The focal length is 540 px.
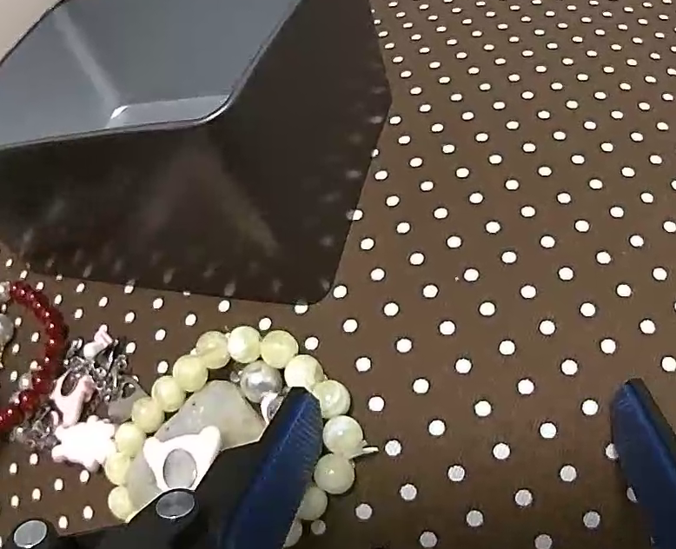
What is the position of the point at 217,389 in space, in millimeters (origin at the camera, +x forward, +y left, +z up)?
(140, 33, -30)

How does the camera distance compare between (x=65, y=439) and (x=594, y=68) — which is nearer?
(x=65, y=439)

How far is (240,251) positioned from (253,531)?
7.6cm

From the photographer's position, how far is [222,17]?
18.9cm

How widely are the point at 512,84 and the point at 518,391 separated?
11.8 cm

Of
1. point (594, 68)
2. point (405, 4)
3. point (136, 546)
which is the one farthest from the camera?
point (405, 4)

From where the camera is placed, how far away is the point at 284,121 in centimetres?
12.5

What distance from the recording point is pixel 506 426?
121 millimetres

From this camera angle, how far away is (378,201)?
17.0cm

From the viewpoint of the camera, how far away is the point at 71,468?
15.0 cm

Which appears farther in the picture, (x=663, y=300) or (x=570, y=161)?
(x=570, y=161)

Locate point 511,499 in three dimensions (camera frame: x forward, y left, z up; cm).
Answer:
(11.1, -3.8, -5.2)

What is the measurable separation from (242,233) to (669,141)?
0.453 ft

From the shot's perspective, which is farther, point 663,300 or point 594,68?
point 594,68

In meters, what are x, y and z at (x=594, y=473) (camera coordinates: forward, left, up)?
(0.107, -0.057, -0.047)

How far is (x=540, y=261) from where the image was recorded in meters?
0.142

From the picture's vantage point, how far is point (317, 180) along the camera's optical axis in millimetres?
146

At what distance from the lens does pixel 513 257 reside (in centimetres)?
14.6

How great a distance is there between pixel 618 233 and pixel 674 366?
0.044 metres

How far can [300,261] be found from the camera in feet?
0.473

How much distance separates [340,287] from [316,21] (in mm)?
75

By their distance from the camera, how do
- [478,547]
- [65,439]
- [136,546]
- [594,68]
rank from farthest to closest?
1. [594,68]
2. [65,439]
3. [478,547]
4. [136,546]

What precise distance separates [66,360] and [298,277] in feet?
0.305
